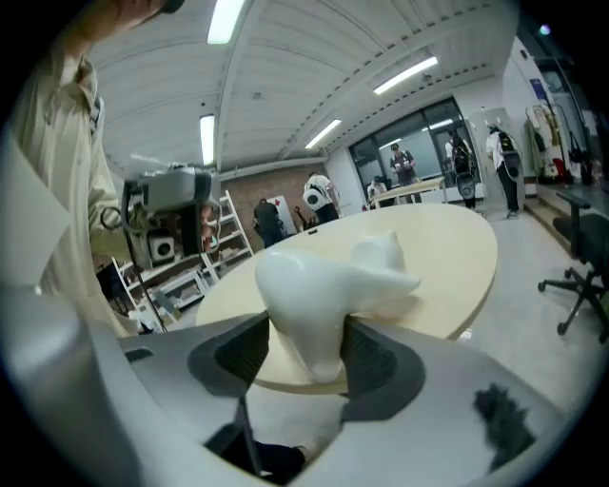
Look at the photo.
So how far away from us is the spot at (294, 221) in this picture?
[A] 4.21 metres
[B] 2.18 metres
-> A
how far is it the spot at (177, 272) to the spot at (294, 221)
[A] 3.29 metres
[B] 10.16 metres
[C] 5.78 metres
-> A
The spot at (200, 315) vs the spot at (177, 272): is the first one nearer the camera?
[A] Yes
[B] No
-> A
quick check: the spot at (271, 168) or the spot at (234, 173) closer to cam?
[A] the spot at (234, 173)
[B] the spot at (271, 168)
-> A
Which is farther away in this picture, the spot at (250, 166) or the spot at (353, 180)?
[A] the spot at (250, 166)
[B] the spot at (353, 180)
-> B
